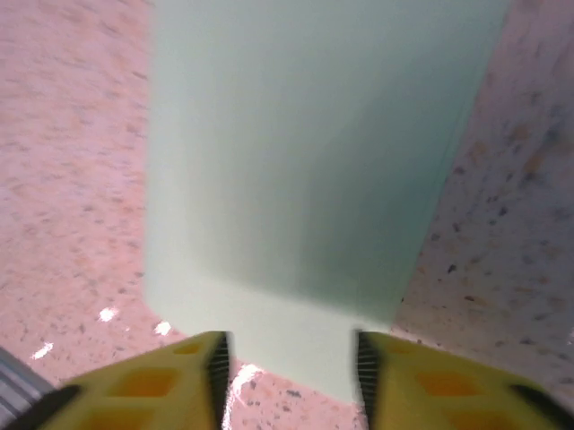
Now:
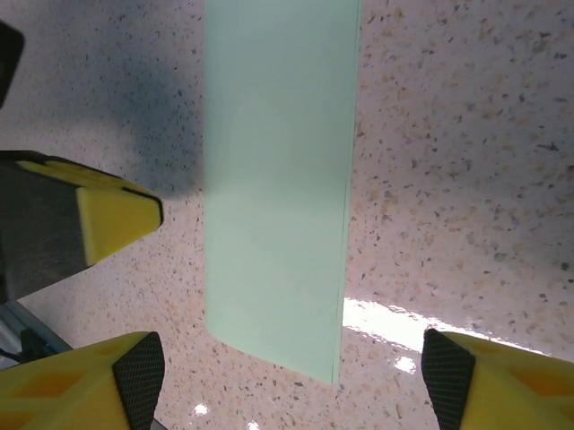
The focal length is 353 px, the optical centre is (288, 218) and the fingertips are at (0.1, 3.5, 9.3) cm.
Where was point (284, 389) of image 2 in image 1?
[269, 395]
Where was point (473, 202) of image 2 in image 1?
out of view
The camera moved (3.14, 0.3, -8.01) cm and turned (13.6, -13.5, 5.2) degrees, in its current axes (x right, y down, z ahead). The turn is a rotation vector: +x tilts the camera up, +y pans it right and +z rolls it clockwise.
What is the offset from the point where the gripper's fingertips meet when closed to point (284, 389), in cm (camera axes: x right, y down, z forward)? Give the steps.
In image 1: (269, 395)
Lens distortion: small
Without the rotation = (269, 395) rotated by (-13.6, 13.5, -5.2) degrees = (381, 520)
Disparity in y = 520 - 389 = 131 px
Pixels from centre = 520 - 218 = 302 px
Depth = (focal length * move down - pixels from centre * move ahead) / disparity = (353 * 0.3 - 302 * (-8.01)) / 131 = (105.9 - (-2419.02)) / 131 = 2524.92 / 131 = 19.3 cm
Right of the camera = (x - centre x) * depth / focal length = (284 - 288) * 19.3 / 353 = -0.2 cm
Down from the camera = (y - centre y) * depth / focal length = (389 - 218) * 19.3 / 353 = 9.3 cm
Offset = (right, down, depth) - fingertips = (-0.2, 9.3, 19.3) - (0.1, 3.5, 9.3) = (-0.3, 5.8, 10.0) cm
If I closed now, would that point be between the fingertips? no
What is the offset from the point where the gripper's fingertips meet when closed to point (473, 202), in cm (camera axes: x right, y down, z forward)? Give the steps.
In image 1: out of view, so can't triangulate
Estimated depth ~ 12.3 cm
Right of the camera = (x - centre x) * depth / focal length = (473 - 288) * 12.3 / 353 = 6.4 cm
Down from the camera = (y - centre y) * depth / focal length = (202 - 218) * 12.3 / 353 = -0.6 cm
Offset = (right, down, depth) - fingertips = (6.4, -0.6, 12.3) - (0.1, 3.5, 9.3) = (6.3, -4.1, 3.0) cm
If I closed now, would that point be between the fingertips? no
